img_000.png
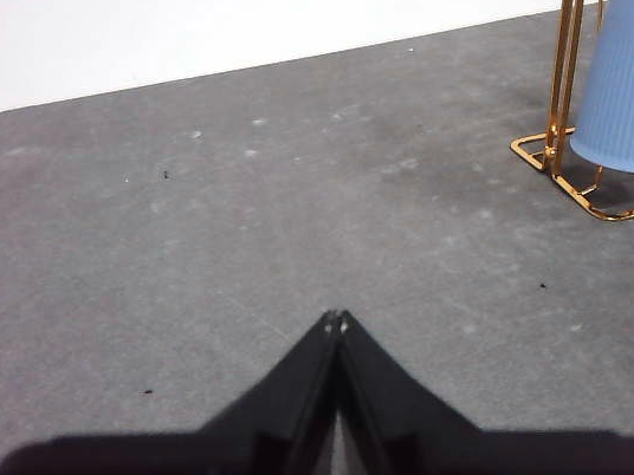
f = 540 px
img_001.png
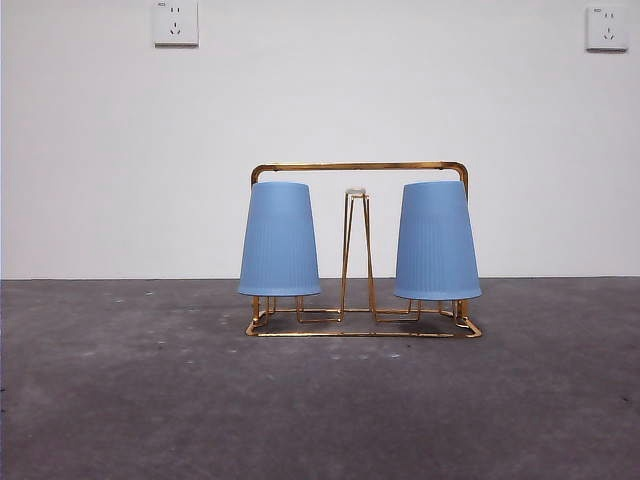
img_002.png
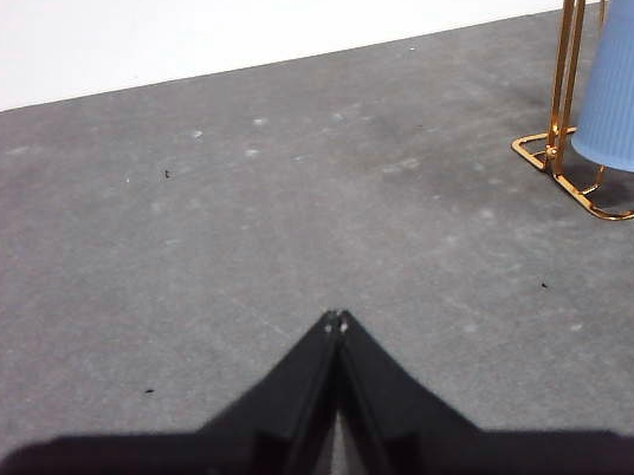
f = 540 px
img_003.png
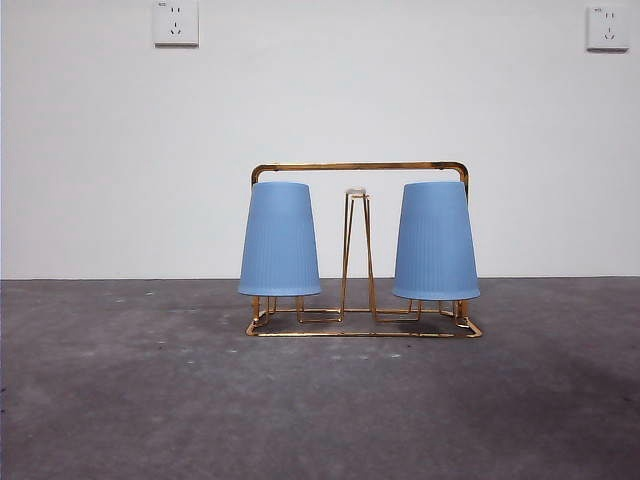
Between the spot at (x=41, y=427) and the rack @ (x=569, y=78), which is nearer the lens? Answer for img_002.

the spot at (x=41, y=427)

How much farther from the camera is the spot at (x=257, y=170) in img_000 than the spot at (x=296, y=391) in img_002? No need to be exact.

38 cm

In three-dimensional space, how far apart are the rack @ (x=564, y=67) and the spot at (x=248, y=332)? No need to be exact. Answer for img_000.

approx. 30 cm

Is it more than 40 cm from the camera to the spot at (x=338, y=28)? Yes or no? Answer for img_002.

yes

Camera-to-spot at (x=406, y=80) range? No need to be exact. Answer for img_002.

approx. 60 cm

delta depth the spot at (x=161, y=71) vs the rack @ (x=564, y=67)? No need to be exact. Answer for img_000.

approx. 31 cm

